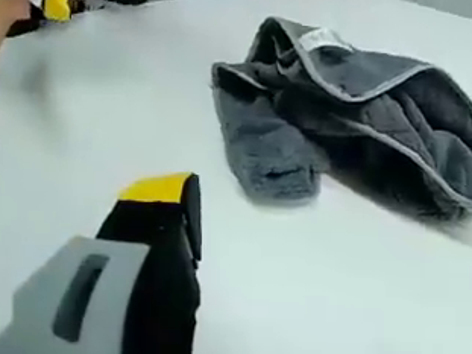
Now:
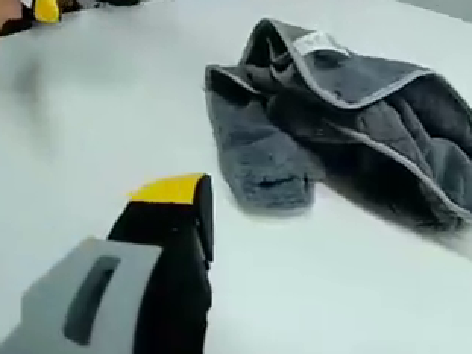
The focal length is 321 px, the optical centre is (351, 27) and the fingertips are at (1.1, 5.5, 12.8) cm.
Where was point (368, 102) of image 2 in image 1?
[372, 95]
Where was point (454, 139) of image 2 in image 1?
[456, 131]
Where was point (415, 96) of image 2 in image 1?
[417, 90]
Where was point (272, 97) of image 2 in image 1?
[278, 93]
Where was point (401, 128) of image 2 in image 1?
[404, 121]
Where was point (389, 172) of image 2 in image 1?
[393, 163]
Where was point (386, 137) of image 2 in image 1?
[389, 128]
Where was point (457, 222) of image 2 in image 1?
[459, 211]
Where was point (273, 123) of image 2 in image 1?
[281, 117]
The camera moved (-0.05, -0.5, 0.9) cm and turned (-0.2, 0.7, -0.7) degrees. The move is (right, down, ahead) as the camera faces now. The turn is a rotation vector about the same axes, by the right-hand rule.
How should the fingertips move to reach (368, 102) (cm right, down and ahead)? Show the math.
Match in image 1: (372, 95)
Lens distortion: small
Without the rotation = (372, 95) rotated by (0.2, -0.7, 0.7) degrees = (367, 94)
Shift in y = 94 - 102 = -8 px, too small to triangulate
Depth by eye ≈ 25.4 cm
Right of the camera = (x - centre x) · depth / focal length = (368 - 351) · 25.4 / 321 = 1.3 cm
Down from the camera = (y - centre y) · depth / focal length = (102 - 27) · 25.4 / 321 = 5.9 cm
From the fingertips = (right, down, depth) - fingertips = (1.3, 5.9, 25.4) - (1.1, 5.5, 12.8) = (0.2, 0.4, 12.6) cm
If I closed now, would that point be between the fingertips? no
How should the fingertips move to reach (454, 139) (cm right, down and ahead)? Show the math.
Match in image 1: (456, 131)
Lens distortion: too large to triangulate
Depth by eye ≈ 30.5 cm
Right of the camera ≈ 10.6 cm
Down from the camera ≈ 11.5 cm
From the fingertips = (right, down, depth) - fingertips = (10.6, 11.5, 30.5) - (1.1, 5.5, 12.8) = (9.5, 6.0, 17.7) cm
If I closed now, would that point be between the fingertips? no
